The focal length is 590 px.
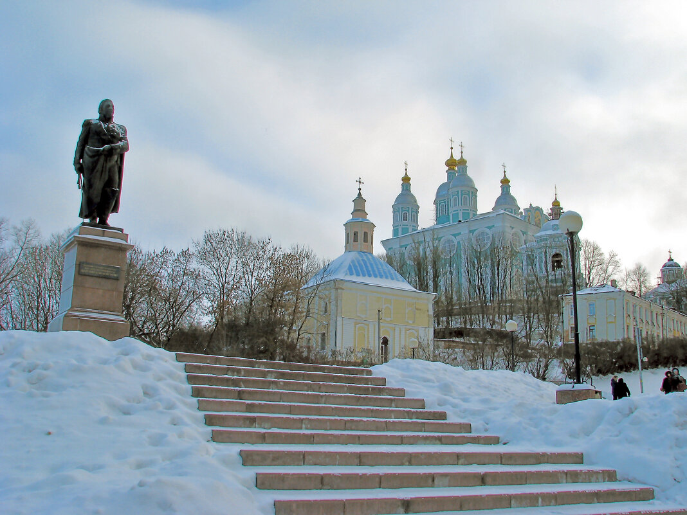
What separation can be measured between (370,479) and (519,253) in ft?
190

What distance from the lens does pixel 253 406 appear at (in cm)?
725

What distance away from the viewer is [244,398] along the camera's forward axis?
7.62 metres

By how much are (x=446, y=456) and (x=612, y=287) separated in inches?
1768

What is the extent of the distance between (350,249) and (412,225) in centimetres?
3296

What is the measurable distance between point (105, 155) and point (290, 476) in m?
7.30

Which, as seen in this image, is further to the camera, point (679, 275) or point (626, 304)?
point (679, 275)

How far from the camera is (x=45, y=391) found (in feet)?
20.7

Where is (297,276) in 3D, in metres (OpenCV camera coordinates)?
(-2.64, 1.11, 34.06)

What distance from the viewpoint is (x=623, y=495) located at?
22.7 feet

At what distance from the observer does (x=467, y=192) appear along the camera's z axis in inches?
2953

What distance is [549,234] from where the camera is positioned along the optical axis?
199ft

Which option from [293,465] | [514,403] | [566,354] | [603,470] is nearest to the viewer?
[293,465]

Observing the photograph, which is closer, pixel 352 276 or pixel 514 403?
pixel 514 403

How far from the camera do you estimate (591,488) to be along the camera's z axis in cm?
696

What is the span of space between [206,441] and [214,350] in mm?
23688

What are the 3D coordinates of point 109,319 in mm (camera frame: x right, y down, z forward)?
(-3844, 1015, 9773)

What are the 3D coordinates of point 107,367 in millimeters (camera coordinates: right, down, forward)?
(-2768, 1292, 6980)

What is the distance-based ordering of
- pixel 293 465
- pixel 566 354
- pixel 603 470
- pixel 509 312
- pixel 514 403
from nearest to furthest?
pixel 293 465 < pixel 603 470 < pixel 514 403 < pixel 566 354 < pixel 509 312

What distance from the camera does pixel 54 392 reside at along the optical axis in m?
6.31

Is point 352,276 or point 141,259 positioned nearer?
point 141,259

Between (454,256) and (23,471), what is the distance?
6261cm

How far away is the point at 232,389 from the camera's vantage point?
7586 millimetres
